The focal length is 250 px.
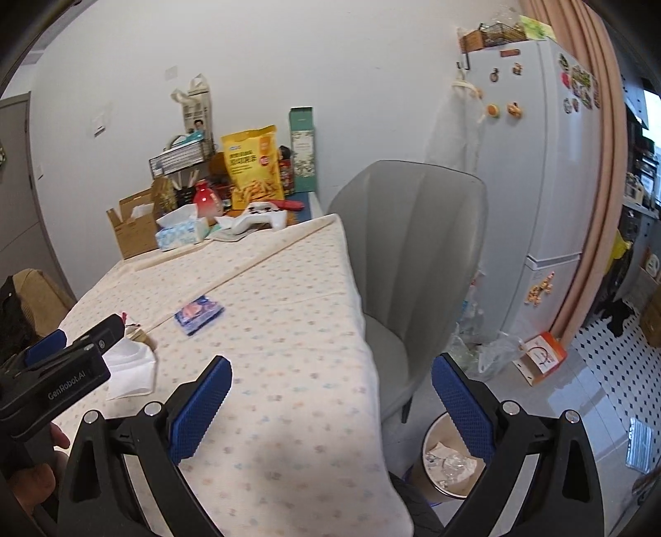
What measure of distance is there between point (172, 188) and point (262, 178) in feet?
1.184

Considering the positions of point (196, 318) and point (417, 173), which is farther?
point (417, 173)

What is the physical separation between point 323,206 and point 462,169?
696mm

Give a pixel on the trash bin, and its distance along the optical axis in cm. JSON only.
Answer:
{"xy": [441, 459], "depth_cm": 56.4}

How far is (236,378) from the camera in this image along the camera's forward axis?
0.268 m

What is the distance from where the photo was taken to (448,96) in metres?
0.831

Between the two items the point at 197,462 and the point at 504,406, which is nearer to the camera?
the point at 504,406

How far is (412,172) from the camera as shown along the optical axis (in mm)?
608

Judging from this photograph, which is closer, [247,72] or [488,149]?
[247,72]

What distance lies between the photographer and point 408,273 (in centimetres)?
63.0

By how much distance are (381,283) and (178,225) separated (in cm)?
59.5

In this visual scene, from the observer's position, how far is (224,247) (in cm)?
57.4

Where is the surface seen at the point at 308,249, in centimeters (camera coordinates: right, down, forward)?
(-4.6, -7.2, 52.9)

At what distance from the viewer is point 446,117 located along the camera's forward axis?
0.884m

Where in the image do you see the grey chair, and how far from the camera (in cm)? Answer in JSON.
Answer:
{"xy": [417, 256], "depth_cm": 59.8}

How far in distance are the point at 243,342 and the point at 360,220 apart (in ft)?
1.674

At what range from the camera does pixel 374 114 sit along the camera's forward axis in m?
0.896

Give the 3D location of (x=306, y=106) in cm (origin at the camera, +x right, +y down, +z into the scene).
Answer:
(-9.1, -67.8, 80.1)

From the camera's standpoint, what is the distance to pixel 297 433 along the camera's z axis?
8.22 inches
